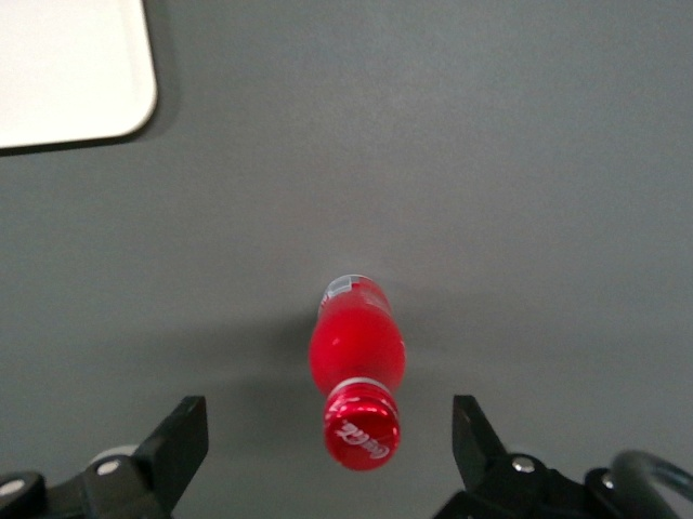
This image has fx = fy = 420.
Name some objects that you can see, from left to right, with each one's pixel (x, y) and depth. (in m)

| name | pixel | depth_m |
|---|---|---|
| white tray | [70, 70] | 0.285 |
| red bottle | [356, 355] | 0.175 |

